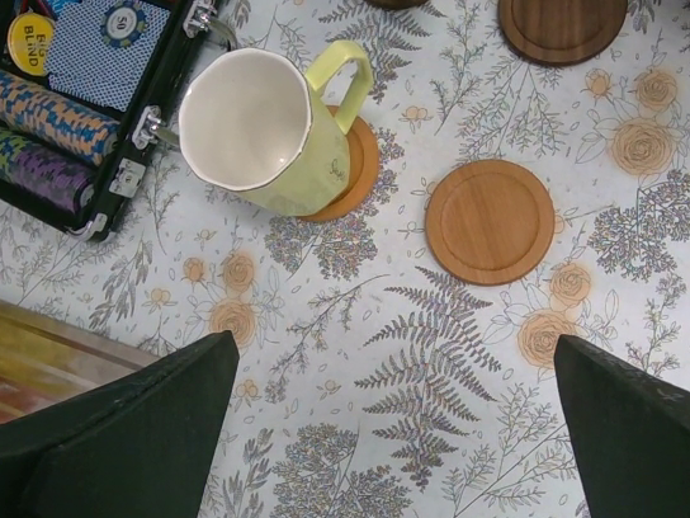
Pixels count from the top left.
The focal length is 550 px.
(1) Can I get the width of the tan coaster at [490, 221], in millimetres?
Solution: 89 mm or so.
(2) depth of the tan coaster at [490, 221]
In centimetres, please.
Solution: 38.5 cm from the camera.
